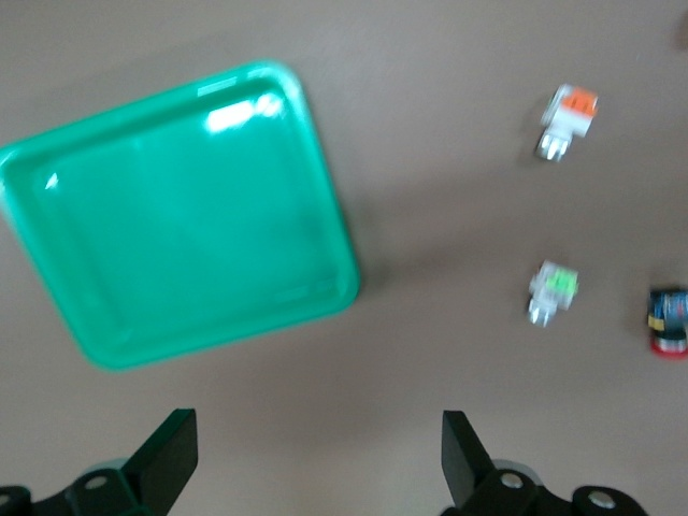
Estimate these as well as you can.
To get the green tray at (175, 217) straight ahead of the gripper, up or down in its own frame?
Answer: Up.
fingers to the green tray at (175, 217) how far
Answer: 36.4cm.
